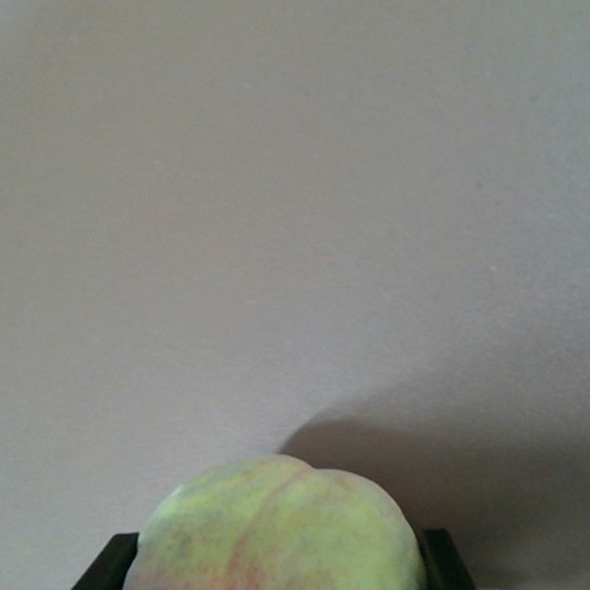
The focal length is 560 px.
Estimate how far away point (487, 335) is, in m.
0.15
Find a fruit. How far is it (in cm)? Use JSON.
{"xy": [276, 574], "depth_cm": 11.8}
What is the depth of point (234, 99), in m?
0.19
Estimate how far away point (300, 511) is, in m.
0.13
